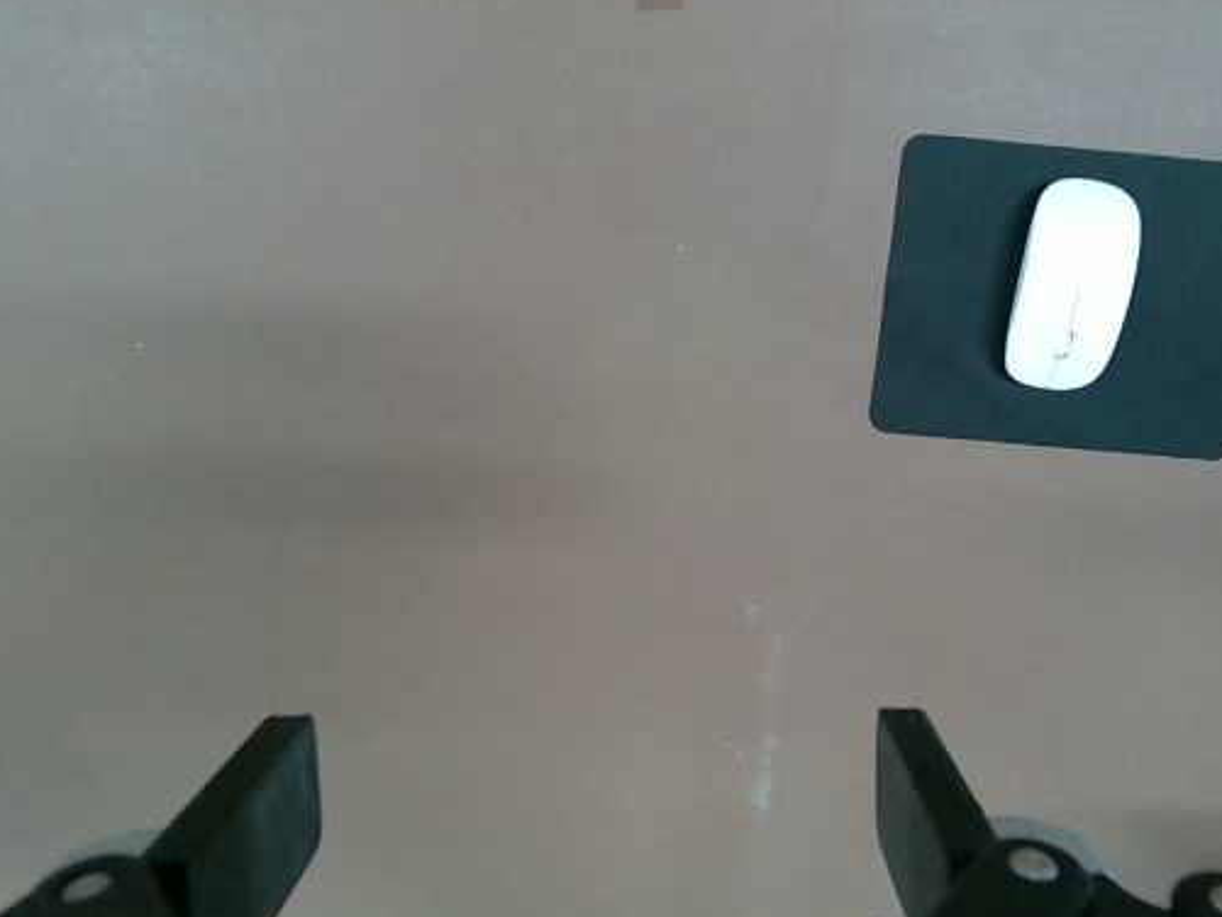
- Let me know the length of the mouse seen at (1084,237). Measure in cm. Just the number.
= 11.0
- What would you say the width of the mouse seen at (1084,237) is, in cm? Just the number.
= 5.9
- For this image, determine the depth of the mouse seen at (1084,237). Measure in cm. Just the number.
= 48.4
